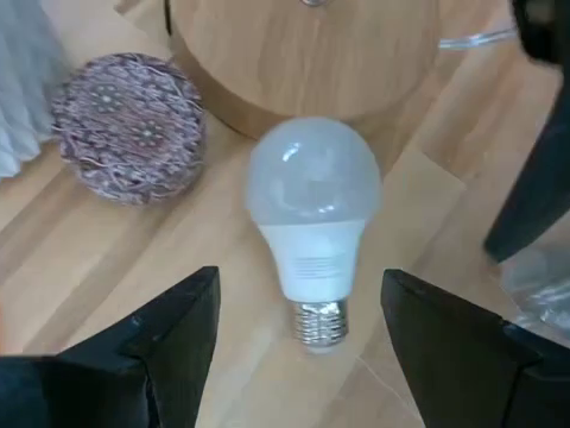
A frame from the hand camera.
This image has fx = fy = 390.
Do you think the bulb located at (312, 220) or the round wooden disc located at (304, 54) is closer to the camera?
The bulb.

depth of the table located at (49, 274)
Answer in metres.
0.163 metres.

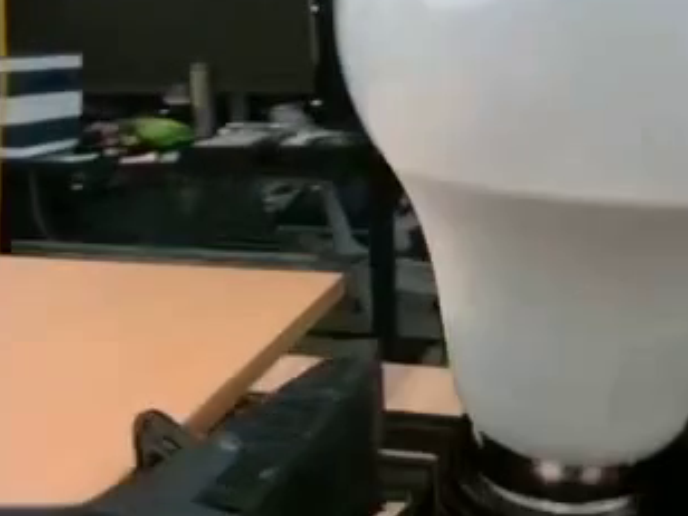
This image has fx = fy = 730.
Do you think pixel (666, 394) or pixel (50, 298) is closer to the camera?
Pixel (666, 394).

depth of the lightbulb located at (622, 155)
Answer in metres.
0.054 metres.

